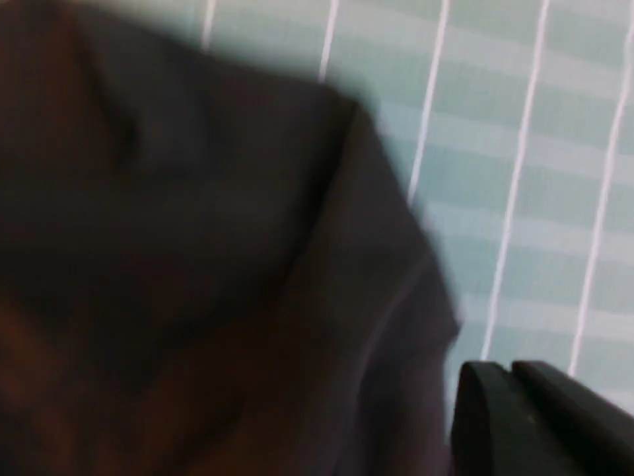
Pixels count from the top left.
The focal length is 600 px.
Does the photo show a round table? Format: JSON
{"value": false}
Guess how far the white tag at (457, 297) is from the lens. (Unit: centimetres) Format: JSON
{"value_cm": null}
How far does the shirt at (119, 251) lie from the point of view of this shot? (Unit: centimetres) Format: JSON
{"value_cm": 21.3}
